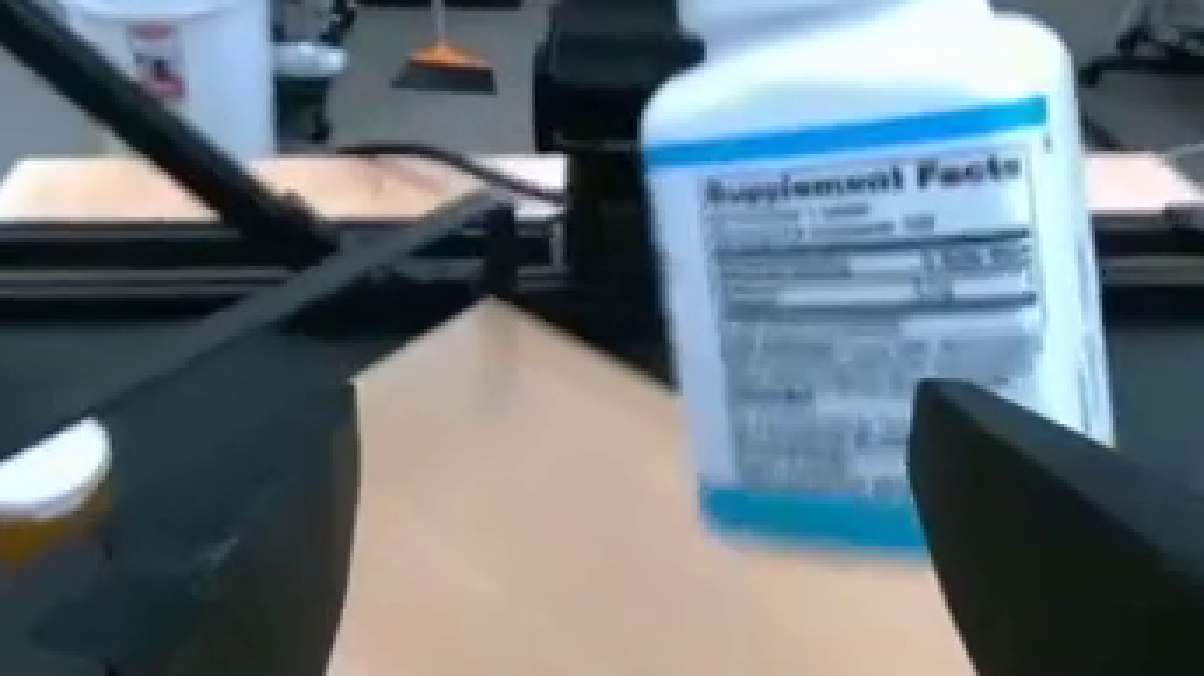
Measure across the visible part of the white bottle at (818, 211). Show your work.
Physical size ≈ 4.9 cm
Edges: (657, 235), (1083, 174)
Size in the image = √((1083 − 657)² + (235 − 174)²) = 430 px
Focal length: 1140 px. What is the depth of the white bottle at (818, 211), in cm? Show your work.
Depth = focal length × physical size / size in the image = 1140 × 4.9 / 430 = 13.0 cm
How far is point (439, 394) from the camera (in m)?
0.277
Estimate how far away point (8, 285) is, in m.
0.555
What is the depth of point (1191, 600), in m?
0.067
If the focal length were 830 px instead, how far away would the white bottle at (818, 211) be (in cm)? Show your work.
Depth = focal length × physical size / size in the image = 830 × 4.9 / 430 = 9.5 cm
